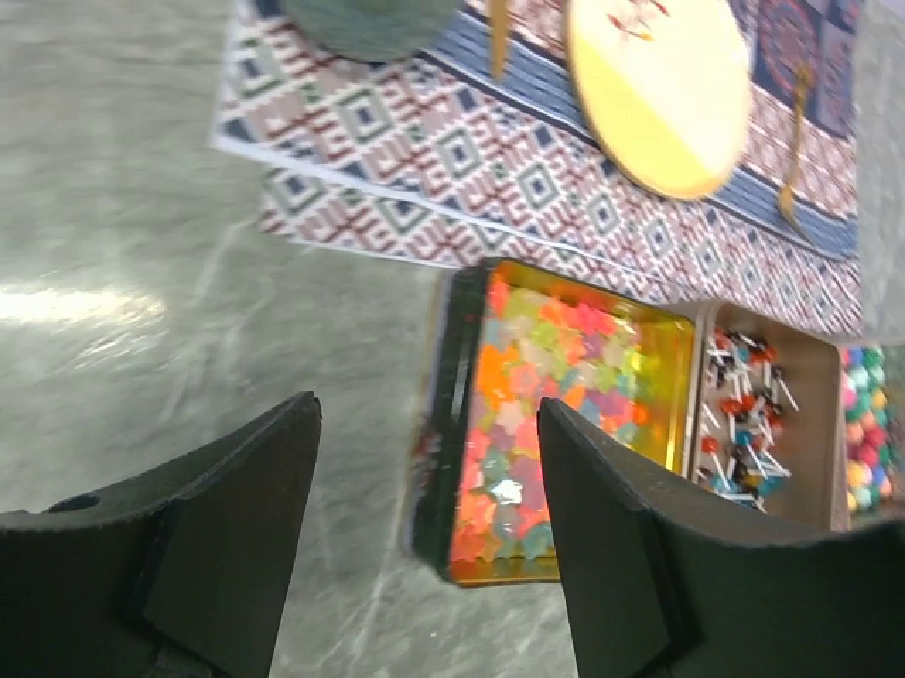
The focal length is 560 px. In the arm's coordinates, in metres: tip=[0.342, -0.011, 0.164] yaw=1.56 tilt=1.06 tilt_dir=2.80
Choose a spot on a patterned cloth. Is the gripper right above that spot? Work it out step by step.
Patterned cloth: pixel (416, 158)
Spot straight below the gripper: (287, 398)
Gap right in the image ≈ 0.067 m
Gap up in the image ≈ 0.139 m
Image right, in the arm's axes = (cos(yaw), sin(yaw)) = (cos(1.56), sin(1.56)) = (0.011, 1.000)
Image up, in the arm's axes = (-sin(yaw), cos(yaw)) = (-1.000, 0.011)
Move = gap right × image right + gap up × image up = 0.067 × (0.011, 1.000) + 0.139 × (-1.000, 0.011) = (-0.138, 0.069) m
Goal = tip + move = (0.342, -0.011) + (-0.138, 0.069) = (0.204, 0.058) m
Distance to move = √((-0.138)² + 0.069²) = 0.154 m
Lined up (within 0.02 m)? 0.154 ≥ 0.02, so no
